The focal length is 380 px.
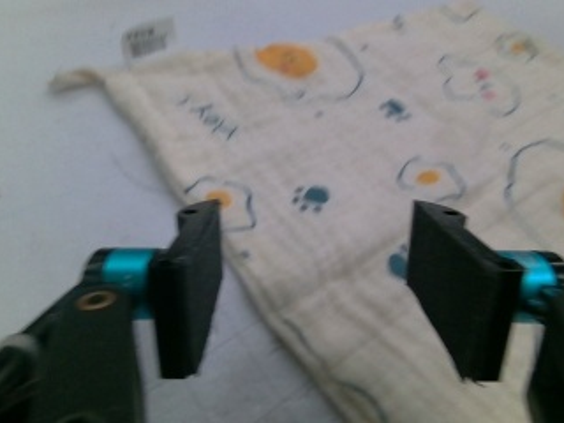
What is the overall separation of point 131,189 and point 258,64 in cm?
11.1

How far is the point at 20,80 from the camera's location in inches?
7.08

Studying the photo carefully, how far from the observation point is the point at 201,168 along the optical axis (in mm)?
160

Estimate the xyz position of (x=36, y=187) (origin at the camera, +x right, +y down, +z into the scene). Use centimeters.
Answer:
(-9.3, -0.9, 14.2)

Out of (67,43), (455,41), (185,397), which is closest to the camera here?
(185,397)

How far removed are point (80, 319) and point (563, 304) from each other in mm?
79

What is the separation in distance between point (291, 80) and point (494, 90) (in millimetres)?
128

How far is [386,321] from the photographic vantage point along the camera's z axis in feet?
0.42

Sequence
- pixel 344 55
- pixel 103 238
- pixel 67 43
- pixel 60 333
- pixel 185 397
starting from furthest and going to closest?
1. pixel 344 55
2. pixel 67 43
3. pixel 103 238
4. pixel 185 397
5. pixel 60 333

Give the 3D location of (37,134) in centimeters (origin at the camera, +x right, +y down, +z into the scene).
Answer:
(-10.4, -3.3, 15.9)

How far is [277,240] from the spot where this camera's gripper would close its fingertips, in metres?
0.03

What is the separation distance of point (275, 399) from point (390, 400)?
0.03 meters

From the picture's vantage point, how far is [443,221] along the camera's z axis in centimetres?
8.9

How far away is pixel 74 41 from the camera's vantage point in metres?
0.21

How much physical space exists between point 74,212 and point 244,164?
0.07 m

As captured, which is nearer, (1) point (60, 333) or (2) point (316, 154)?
(1) point (60, 333)

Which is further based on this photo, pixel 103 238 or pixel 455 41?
pixel 455 41

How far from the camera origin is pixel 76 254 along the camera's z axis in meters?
0.13

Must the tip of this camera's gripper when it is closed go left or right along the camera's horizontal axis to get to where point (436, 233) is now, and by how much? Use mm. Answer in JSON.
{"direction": "right", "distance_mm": 26}

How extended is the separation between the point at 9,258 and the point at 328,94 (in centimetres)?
16.2

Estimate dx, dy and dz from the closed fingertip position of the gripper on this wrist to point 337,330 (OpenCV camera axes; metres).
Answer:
(0.009, 0.032, 0.012)

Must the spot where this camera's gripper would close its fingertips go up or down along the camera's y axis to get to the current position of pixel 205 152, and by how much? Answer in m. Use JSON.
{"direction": "up", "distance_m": 0.032}

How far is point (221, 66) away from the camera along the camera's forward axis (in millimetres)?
210

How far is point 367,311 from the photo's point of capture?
0.13m

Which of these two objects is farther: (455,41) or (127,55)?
(455,41)

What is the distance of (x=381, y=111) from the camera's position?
20.4 centimetres

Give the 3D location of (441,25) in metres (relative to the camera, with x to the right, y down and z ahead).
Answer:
(0.119, -0.138, 0.283)
